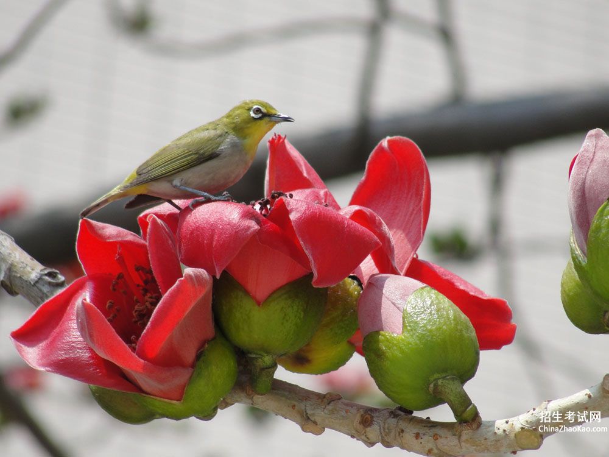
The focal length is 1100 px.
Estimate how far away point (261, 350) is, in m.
0.42
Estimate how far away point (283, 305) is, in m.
0.42
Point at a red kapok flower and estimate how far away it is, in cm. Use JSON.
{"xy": [396, 226], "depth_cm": 46.7}
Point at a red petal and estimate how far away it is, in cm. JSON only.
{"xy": [397, 194], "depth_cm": 47.5}
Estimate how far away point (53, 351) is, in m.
0.43
